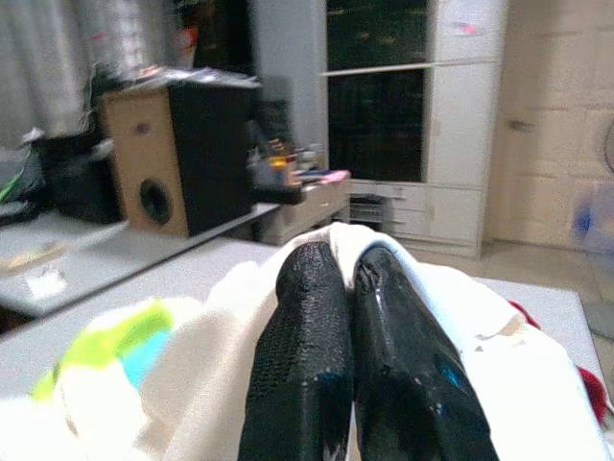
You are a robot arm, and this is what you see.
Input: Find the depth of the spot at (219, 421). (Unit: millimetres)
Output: 96 mm
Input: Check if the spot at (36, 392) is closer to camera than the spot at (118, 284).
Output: yes
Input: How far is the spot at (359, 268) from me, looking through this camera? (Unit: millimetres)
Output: 81 mm
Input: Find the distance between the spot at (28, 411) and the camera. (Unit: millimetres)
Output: 235 mm
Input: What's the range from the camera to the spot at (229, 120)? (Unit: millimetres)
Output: 975 mm
